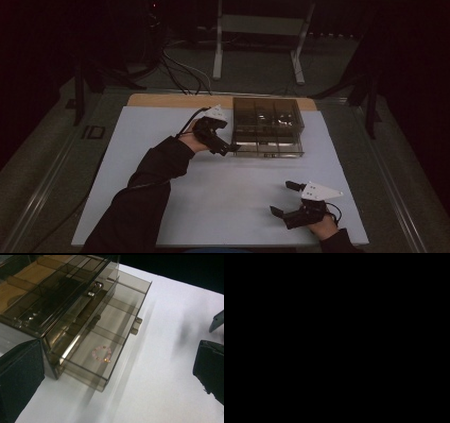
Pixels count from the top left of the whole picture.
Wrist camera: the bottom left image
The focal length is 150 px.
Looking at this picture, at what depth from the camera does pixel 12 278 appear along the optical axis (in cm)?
21.3

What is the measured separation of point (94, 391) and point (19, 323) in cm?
13.7

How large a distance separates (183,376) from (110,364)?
12.1cm

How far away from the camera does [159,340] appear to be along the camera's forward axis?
294mm

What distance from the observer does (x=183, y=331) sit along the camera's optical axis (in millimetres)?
314

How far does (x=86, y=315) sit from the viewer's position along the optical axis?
237mm

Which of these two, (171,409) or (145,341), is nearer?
(171,409)

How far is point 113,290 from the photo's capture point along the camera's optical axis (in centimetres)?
31.9

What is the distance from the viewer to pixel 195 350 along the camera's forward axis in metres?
0.290

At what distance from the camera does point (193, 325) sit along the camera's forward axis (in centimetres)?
32.9

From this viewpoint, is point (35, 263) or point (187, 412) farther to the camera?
point (35, 263)

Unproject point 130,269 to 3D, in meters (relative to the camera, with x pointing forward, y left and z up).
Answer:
(0.429, -0.051, 0.196)

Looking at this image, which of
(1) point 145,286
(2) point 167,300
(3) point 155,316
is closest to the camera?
(1) point 145,286

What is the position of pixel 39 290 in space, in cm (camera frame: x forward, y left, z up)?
(20.7, 10.2, 6.8)

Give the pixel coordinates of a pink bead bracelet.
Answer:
[102,353]

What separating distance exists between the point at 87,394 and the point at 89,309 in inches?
5.12

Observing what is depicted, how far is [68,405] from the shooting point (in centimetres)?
20.4

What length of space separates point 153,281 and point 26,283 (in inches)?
12.24
